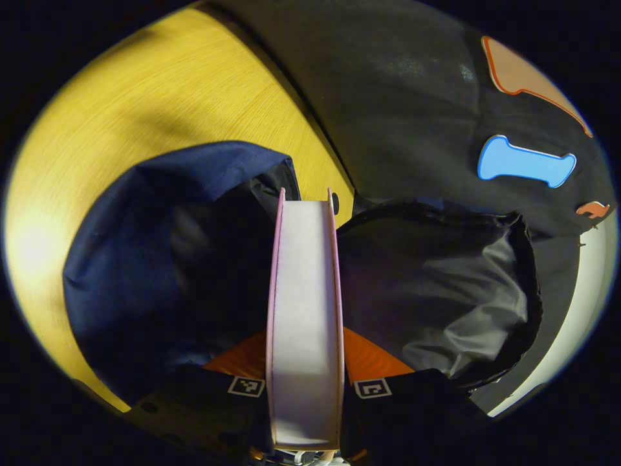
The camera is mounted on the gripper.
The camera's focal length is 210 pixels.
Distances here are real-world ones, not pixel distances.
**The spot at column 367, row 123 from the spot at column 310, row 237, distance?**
about 0.318 meters

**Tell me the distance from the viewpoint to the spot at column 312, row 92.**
about 0.271 meters

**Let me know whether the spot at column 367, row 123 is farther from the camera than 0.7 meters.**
nope

